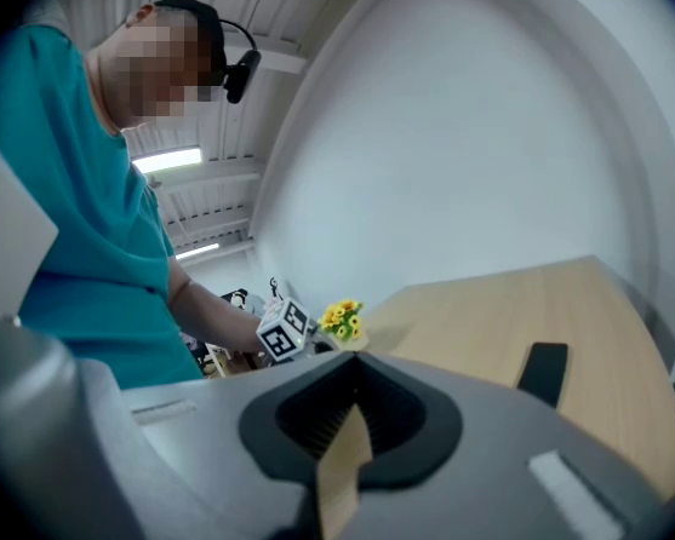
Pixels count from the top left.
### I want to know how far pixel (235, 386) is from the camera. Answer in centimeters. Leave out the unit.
6.6

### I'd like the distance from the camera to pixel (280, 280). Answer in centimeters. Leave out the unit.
356.8

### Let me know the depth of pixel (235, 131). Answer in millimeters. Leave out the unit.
1735

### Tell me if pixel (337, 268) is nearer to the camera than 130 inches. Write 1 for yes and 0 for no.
1

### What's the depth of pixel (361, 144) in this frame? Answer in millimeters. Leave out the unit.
1038

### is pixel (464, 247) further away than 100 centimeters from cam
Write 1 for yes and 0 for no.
0

